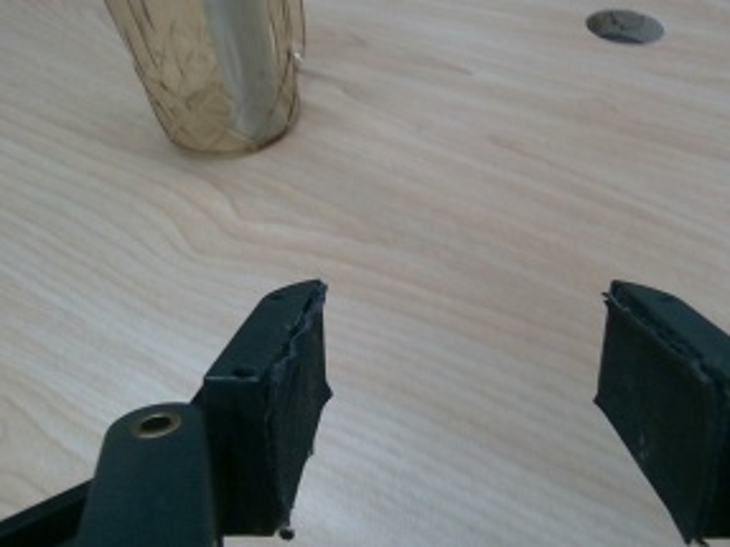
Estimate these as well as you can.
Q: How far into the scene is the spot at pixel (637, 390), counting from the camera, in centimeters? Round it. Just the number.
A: 9
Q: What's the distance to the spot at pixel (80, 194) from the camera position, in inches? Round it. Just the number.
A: 11
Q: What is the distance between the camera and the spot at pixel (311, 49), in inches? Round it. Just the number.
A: 14
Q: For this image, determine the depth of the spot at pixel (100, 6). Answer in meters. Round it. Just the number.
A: 0.40
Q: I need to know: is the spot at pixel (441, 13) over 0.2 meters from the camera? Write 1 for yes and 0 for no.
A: 1
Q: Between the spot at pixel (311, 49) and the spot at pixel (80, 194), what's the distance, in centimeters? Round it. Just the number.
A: 16
